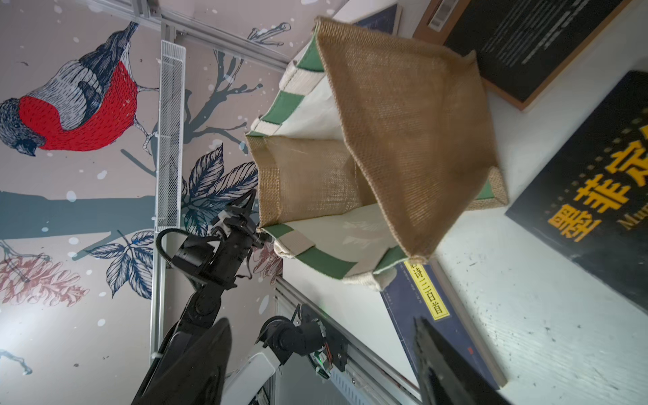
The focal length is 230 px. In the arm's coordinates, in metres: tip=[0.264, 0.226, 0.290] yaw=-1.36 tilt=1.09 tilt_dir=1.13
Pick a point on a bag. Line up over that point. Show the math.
Bag: at (372, 139)
Where the gripper would land: (536, 268)
Offset right in the picture ≈ -0.038 m
Offset up in the picture ≈ 0.102 m
Picture right, in the arm's axes = (cos(yaw), sin(yaw)) = (cos(-1.36), sin(-1.36)) = (0.209, -0.978)
Picture up, in the arm's axes = (-sin(yaw), cos(yaw)) = (0.978, 0.209)
Move = offset right × picture right + offset up × picture up = -0.038 × (0.209, -0.978) + 0.102 × (0.978, 0.209) = (0.092, 0.058) m
New position = tip + move = (0.264, 0.226) + (0.092, 0.058) = (0.356, 0.284) m
Distance to move = √(0.092² + 0.058²) = 0.109 m
Already lined up (within 0.02 m)? 0.109 ≥ 0.02, so no
